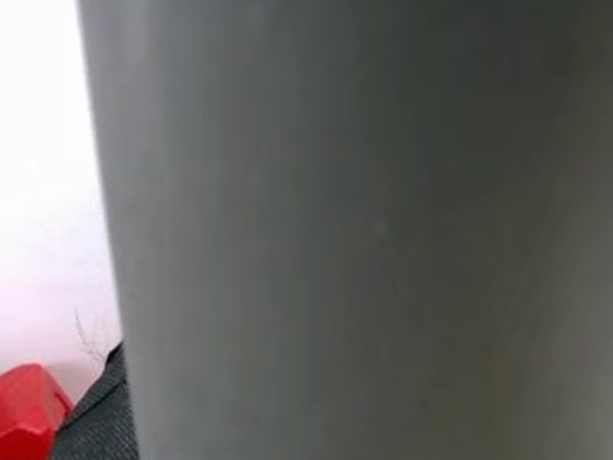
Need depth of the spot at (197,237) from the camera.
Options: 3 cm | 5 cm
5 cm
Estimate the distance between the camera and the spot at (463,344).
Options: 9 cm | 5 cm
5 cm
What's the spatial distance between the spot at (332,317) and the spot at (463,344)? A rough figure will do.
1 cm
